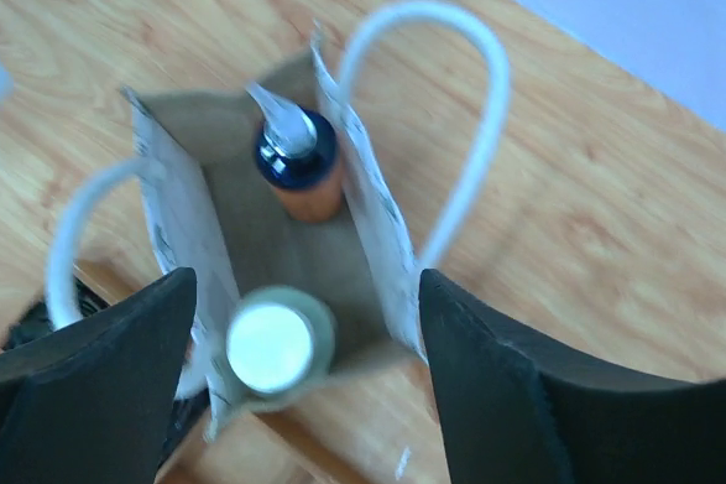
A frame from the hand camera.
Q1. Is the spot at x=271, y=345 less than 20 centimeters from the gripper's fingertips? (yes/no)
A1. yes

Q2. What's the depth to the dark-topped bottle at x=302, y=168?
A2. 29.6 centimeters

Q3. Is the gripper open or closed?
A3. It is open.

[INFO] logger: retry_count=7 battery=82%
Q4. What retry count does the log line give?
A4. The log line gives a retry count of 7.

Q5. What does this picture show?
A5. A blurry view from above of a handled basket holding a pump bottle and a white-lidded container on a wood-patterned surface, with dark gripper fingers in front.

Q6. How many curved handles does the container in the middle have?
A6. It has two curved handles.

